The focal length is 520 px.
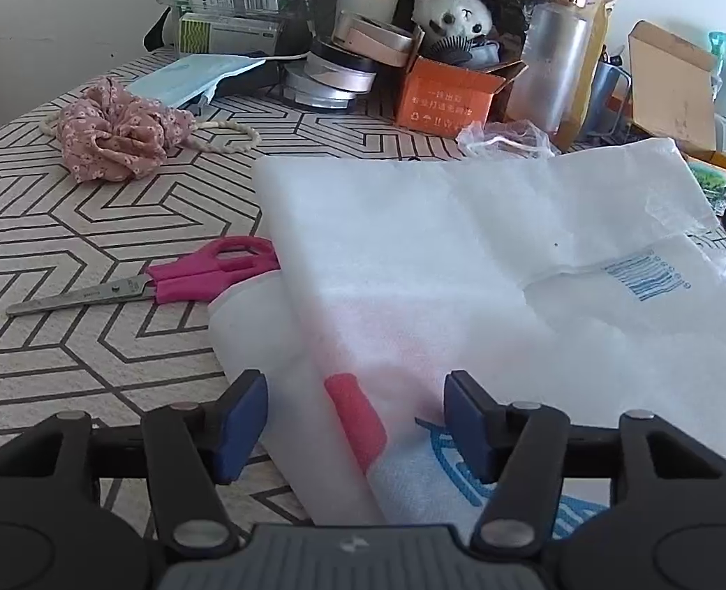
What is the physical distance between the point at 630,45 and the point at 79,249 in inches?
24.13

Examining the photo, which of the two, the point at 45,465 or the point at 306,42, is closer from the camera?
the point at 45,465

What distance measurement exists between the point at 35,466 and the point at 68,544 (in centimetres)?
3.0

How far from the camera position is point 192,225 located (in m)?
0.263

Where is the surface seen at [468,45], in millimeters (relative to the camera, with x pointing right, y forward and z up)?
(102, 449, 236)

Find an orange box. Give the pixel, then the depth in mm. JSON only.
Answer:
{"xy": [445, 99], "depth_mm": 439}

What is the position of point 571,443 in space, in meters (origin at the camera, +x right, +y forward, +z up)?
(0.039, 0.090, -0.028)

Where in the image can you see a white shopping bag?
[487, 263]

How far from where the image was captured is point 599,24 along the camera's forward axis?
42.8 centimetres

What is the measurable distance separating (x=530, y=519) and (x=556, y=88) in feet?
1.554

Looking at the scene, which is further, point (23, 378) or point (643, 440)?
point (23, 378)

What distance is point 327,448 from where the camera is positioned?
0.492 feet

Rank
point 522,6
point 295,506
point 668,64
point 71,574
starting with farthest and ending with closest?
point 668,64
point 522,6
point 295,506
point 71,574

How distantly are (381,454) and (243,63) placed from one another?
1.239 feet

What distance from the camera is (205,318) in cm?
20.8

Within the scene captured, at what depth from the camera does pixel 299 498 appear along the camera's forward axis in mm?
146

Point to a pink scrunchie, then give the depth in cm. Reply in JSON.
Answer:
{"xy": [117, 137], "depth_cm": 27.9}

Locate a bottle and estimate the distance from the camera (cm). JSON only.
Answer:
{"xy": [553, 54], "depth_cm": 42.8}

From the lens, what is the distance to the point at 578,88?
468mm

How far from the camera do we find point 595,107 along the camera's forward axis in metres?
0.544

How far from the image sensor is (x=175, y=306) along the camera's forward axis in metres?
0.210
